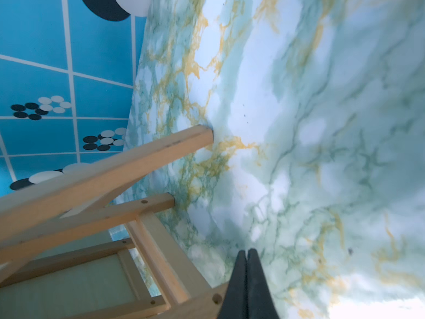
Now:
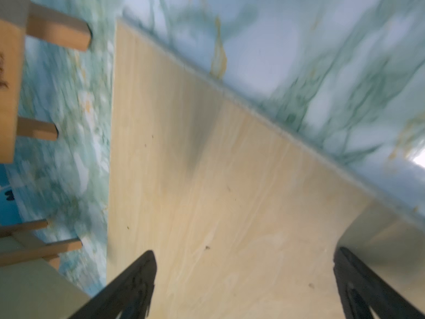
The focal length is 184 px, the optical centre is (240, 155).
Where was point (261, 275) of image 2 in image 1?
out of view
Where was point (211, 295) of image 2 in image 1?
out of view
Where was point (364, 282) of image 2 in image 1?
on the gripper
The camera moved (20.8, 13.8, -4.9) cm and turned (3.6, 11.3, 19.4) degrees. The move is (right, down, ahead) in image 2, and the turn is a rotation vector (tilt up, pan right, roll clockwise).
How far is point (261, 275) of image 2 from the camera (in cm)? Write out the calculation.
Match in image 1: out of view, so can't triangulate
Estimated depth ≈ 13.4 cm
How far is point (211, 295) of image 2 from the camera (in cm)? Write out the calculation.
Match in image 1: out of view, so can't triangulate
Estimated depth ≈ 16.8 cm
